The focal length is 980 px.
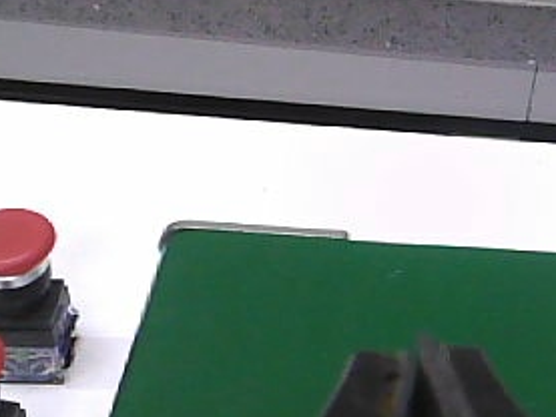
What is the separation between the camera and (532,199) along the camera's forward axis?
0.551 m

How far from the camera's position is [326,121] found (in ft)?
2.029

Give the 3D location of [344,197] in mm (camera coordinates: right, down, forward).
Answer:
(37, -6, 554)

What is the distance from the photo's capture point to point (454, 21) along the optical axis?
549 millimetres

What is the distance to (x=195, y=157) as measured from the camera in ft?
1.917

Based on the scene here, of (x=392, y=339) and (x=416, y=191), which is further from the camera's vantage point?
(x=416, y=191)

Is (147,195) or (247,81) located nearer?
(147,195)

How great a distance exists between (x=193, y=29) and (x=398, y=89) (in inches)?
4.95

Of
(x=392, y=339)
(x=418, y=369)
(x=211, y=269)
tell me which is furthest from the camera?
(x=211, y=269)

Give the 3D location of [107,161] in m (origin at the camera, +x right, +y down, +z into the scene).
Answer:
(-0.096, -0.027, 0.581)

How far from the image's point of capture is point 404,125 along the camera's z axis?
2.006ft

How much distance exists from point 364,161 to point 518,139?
10.5cm

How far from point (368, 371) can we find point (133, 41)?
19.99 inches

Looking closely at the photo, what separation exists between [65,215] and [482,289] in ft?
0.804

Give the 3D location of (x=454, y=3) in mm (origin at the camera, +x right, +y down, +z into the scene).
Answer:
(98, -115, 540)

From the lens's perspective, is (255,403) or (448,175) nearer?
(255,403)

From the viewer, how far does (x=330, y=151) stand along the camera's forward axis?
23.18 inches

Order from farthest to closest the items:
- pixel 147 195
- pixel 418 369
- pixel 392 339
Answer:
pixel 147 195 → pixel 392 339 → pixel 418 369

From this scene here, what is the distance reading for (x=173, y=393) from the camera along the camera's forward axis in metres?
0.361

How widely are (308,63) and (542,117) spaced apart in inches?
5.85

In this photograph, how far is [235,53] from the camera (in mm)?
591

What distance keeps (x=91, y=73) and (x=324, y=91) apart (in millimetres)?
142

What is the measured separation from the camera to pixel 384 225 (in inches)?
21.09
